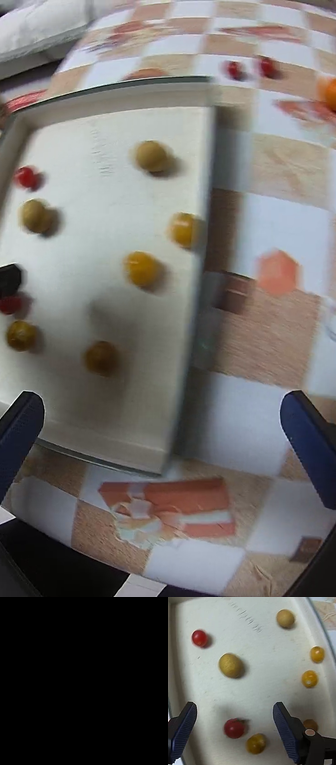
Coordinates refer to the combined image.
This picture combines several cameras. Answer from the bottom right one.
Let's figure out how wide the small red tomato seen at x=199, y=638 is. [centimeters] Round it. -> About 2 centimeters
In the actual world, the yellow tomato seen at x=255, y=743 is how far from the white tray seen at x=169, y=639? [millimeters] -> About 167 millimeters
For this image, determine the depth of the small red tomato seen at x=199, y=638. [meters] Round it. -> About 0.16 meters
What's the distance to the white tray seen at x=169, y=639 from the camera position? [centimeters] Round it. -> About 17 centimeters
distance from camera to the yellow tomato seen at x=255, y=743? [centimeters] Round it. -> About 14 centimeters
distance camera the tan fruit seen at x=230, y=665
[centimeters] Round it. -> About 15 centimeters
